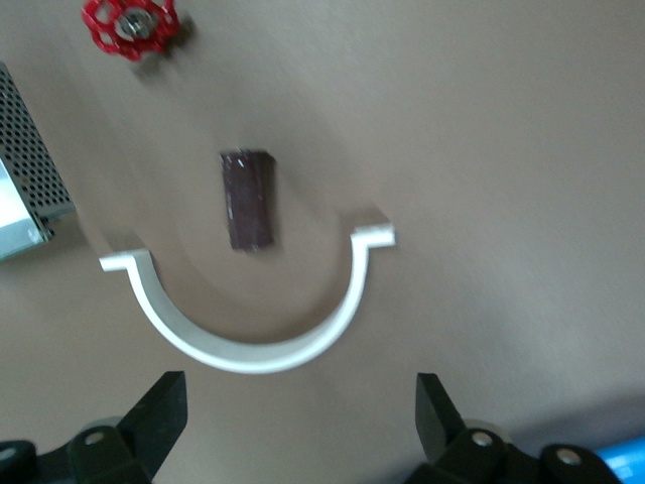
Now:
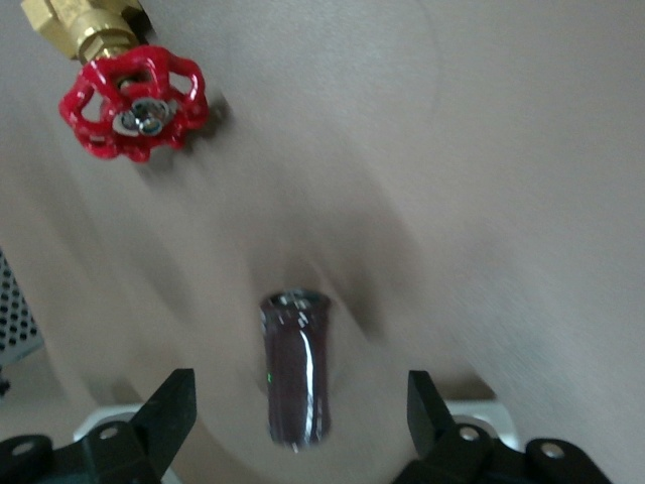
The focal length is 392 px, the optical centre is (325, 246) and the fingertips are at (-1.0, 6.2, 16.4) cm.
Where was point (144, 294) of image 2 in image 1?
[143, 167]
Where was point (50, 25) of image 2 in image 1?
out of view
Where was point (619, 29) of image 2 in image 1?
out of view
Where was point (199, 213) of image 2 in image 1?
[177, 103]
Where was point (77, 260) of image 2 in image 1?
[95, 144]
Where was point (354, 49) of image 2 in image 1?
out of view
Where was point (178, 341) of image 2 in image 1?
[169, 201]
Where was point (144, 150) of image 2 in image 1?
[137, 51]
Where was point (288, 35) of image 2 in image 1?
out of view
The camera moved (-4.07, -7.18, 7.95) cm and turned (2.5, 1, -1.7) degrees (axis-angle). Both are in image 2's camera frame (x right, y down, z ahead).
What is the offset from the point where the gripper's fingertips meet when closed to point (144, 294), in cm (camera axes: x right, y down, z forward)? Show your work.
In image 1: (143, 167)
Lens distortion: small
With the camera's turn undone = (143, 167) rotated by (-2.5, -1, 1.7) degrees = (138, 179)
Parallax in y = 179 - 294 = -115 px
Pixels from centre = 179 - 246 = -67 px
Depth = (focal length * move down - pixels from centre * move ahead) / parallax = (392 * (-7.18) - (-67) * 7.95) / (-115) = (-2814.56 - (-532.65)) / (-115) = -2281.91 / (-115) = 19.8 cm
Right of the camera = (x - centre x) * depth / focal length = (144 - 325) * 19.8 / 392 = -9.1 cm
Down from the camera = (y - centre y) * depth / focal length = (294 - 246) * 19.8 / 392 = 2.4 cm
From the fingertips = (right, down, depth) - fingertips = (-9.1, 2.4, 19.8) - (-1.0, 6.2, 16.4) = (-8.1, -3.8, 3.4) cm
Between the fingers? no
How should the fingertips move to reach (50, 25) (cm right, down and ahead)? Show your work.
In image 1: out of view, so can't triangulate
Depth by eye ~ 14.5 cm
Right of the camera = (x - centre x) * depth / focal length = (50 - 325) * 14.5 / 392 = -10.2 cm
Down from the camera = (y - centre y) * depth / focal length = (25 - 246) * 14.5 / 392 = -8.2 cm
From the fingertips = (right, down, depth) - fingertips = (-10.2, -8.2, 14.5) - (-1.0, 6.2, 16.4) = (-9.2, -14.4, -1.9) cm
Between the fingers? no
